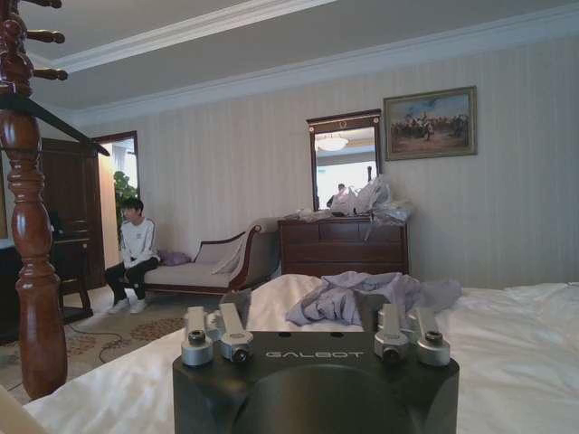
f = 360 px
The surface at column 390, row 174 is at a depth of 3462 millimetres.
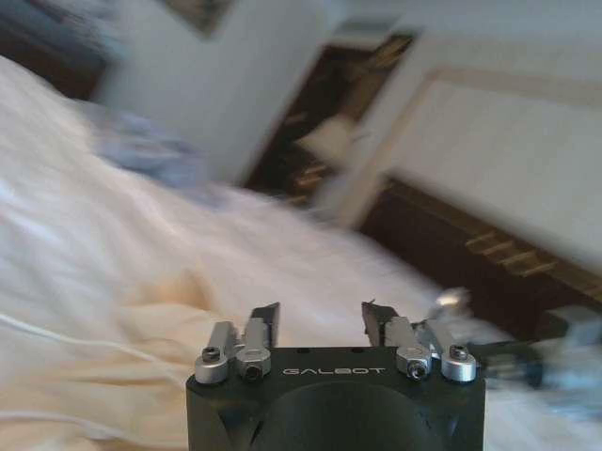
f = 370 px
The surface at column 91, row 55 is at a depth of 2466 millimetres.
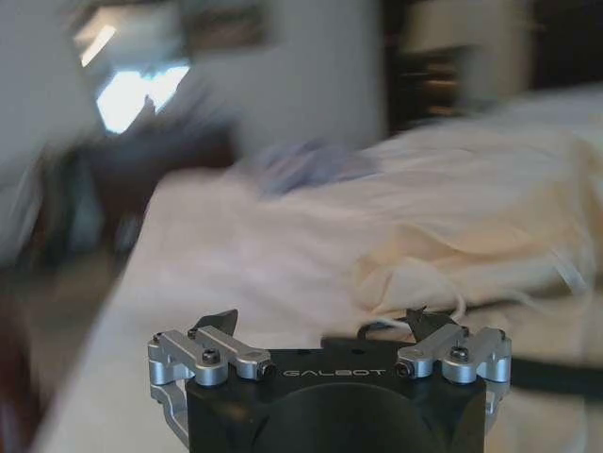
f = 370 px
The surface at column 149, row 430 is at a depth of 265 millimetres.
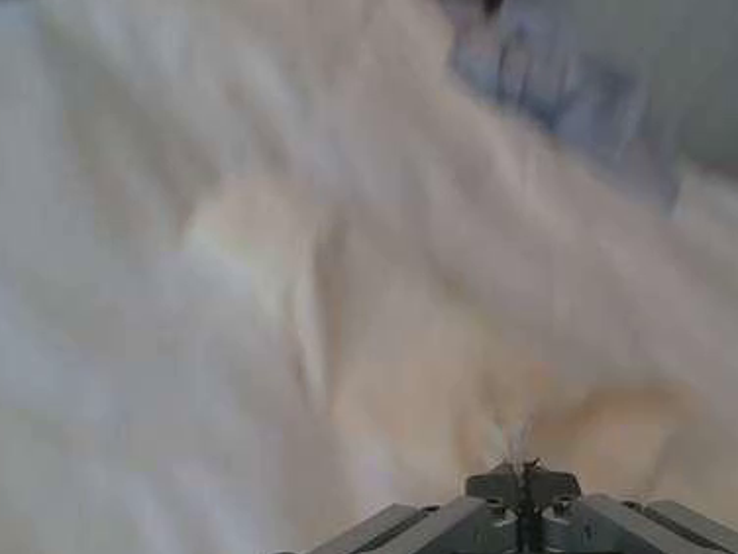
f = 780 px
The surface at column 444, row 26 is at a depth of 1318 millimetres.
